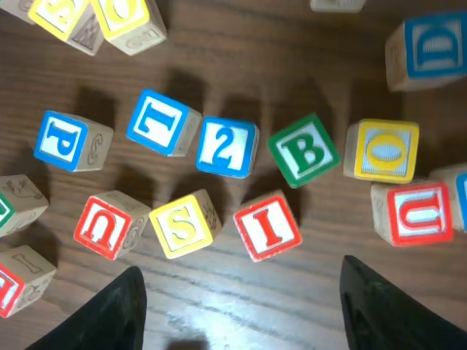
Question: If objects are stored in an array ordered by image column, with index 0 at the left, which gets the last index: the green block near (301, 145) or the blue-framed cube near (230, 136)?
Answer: the green block

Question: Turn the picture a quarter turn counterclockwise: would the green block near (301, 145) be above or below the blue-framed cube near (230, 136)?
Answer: above

